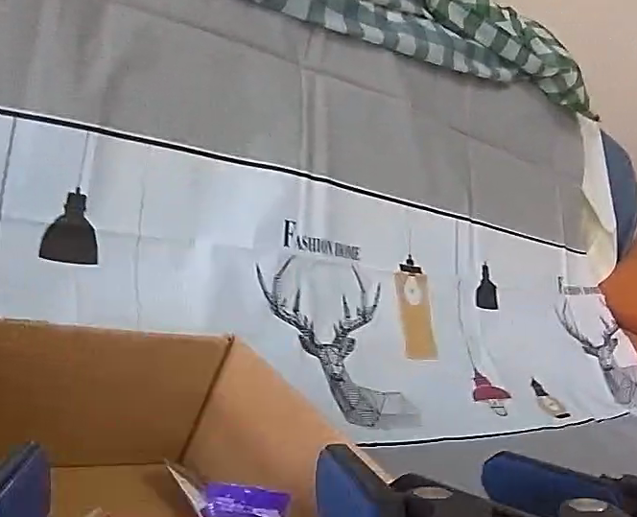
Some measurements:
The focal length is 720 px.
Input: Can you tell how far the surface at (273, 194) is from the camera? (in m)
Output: It's about 0.764 m away.
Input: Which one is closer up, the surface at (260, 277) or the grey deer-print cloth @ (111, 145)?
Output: The grey deer-print cloth @ (111, 145), it seems.
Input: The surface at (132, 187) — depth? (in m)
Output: The depth is 0.653 m.
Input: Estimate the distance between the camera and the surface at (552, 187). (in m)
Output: Maybe 1.212 m.
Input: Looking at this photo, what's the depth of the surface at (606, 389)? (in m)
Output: It's roughly 1.104 m from the lens.
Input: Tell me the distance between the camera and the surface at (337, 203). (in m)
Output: Roughly 0.830 m.
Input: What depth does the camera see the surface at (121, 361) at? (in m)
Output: The camera is 0.414 m from the surface at (121, 361).
